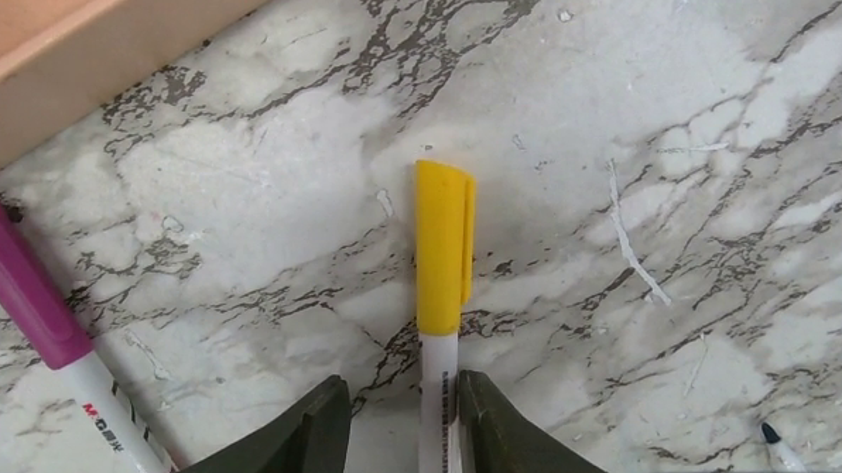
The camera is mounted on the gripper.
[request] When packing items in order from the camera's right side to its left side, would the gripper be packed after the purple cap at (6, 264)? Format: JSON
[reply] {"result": "no"}
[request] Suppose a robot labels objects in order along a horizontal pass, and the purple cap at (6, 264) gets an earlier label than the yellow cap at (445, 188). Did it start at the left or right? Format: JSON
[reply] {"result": "left"}
